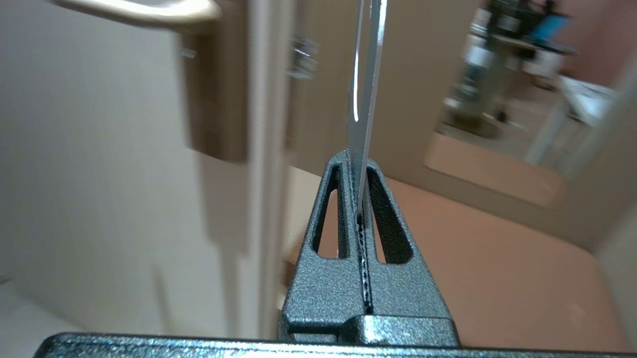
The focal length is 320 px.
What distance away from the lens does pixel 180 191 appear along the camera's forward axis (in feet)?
1.49

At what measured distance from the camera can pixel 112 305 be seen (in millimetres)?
777

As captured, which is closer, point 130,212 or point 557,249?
point 130,212

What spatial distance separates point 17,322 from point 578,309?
151.6 cm

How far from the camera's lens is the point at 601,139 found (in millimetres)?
714

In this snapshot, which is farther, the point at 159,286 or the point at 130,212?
the point at 159,286

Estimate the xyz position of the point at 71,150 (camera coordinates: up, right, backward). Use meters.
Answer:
(0.048, -0.388, -0.501)

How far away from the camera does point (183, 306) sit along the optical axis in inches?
25.12

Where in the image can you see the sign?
[365,74]

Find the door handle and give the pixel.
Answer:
[144, 10]

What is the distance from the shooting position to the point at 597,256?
78.6 centimetres

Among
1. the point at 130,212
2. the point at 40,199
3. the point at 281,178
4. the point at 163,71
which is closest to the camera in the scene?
the point at 163,71

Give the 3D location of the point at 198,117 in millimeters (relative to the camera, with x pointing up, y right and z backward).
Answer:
(67, -127, -340)

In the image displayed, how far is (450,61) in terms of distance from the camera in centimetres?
74.5

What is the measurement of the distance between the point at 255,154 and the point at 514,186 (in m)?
0.79

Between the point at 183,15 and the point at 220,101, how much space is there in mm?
84

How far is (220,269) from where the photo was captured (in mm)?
518

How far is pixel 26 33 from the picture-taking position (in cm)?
40.3

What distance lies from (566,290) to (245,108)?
77.4 cm
